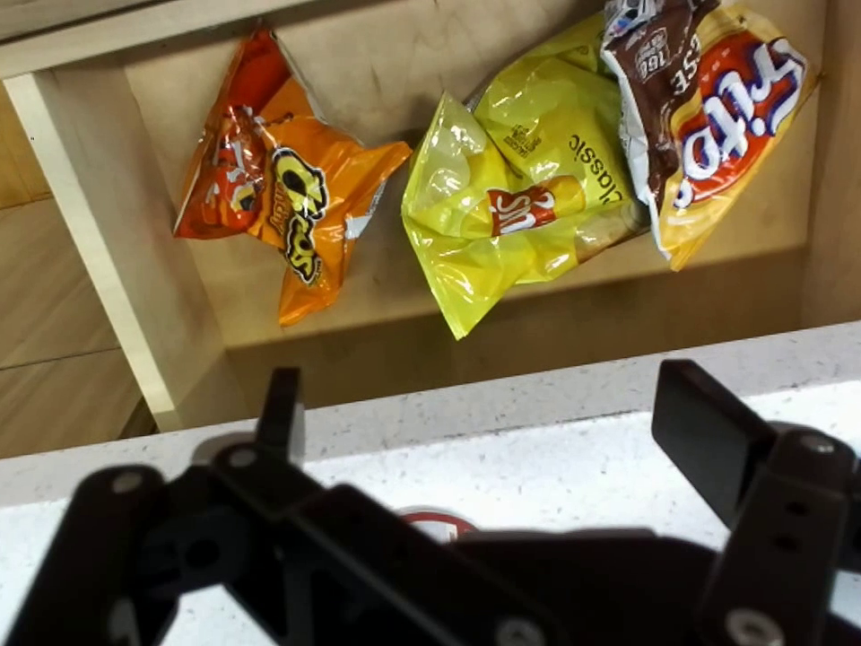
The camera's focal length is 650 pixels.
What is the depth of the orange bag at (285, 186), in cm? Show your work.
Actual size ≈ 9.6 cm
Endpoints: (206, 121), (354, 243)
Apparent size = √((354 - 206)² + (243 - 121)²) = 192 px
Distance = focal length · actual size / apparent size = 650 · 9.6 / 192 = 32.5 cm
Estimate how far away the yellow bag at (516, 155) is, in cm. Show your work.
Actual size ≈ 9.6 cm
Endpoints: (484, 94), (574, 266)
Apparent size = √((574 - 484)² + (266 - 94)²) = 194 px
Distance = focal length · actual size / apparent size = 650 · 9.6 / 194 = 32.2 cm
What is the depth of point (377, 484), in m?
0.259
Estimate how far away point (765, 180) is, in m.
0.349
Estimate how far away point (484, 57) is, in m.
0.328
